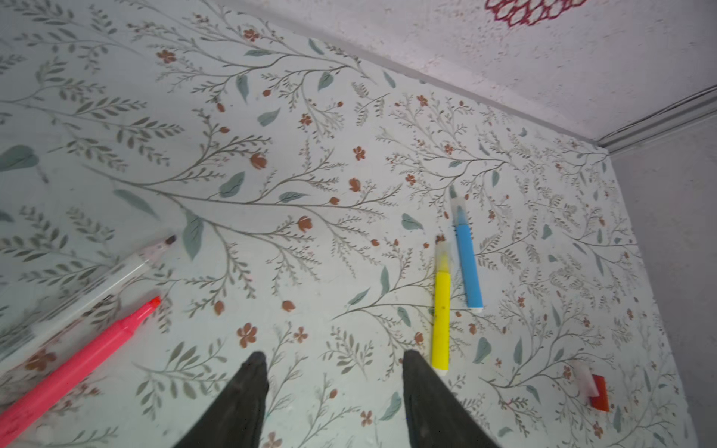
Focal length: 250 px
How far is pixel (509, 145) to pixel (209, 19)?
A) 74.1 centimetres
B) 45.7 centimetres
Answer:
B
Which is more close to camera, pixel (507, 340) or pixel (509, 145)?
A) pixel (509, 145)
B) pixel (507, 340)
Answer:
B
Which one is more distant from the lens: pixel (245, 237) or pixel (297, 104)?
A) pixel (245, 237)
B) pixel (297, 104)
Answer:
B
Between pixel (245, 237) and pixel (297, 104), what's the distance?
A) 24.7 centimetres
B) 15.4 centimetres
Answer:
B
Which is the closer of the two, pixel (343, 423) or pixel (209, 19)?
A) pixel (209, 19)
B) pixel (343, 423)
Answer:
B
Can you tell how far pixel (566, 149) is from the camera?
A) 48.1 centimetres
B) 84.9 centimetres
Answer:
A
